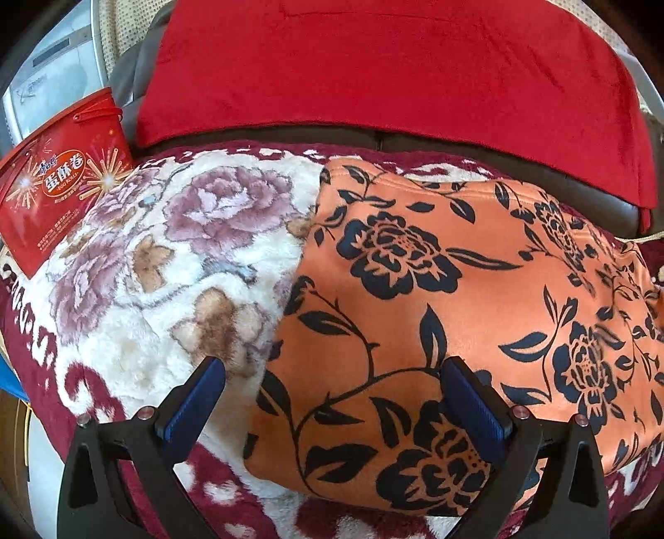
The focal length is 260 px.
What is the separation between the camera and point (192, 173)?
0.244 meters

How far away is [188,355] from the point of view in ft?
0.438

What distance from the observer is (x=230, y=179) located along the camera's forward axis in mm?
231

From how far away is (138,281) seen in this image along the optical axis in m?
0.154

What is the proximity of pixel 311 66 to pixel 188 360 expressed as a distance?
407 millimetres

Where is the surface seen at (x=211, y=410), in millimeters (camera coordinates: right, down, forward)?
(-49, 51, 86)

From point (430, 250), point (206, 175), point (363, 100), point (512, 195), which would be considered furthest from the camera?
point (363, 100)

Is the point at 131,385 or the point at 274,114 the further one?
the point at 274,114

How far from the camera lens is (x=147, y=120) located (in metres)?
0.334

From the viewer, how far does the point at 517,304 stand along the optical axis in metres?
0.110

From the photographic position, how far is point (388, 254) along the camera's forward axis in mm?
135

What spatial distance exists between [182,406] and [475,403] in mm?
100

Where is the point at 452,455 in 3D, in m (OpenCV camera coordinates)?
(0.048, 0.068, 0.076)

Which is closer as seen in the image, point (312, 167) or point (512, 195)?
point (512, 195)

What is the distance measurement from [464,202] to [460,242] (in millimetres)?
49

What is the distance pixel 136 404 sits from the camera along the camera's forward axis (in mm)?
109

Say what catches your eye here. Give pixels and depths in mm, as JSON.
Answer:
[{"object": "fluffy plush blanket", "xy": [165, 265], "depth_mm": 165}]

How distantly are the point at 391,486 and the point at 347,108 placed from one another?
1.301 ft
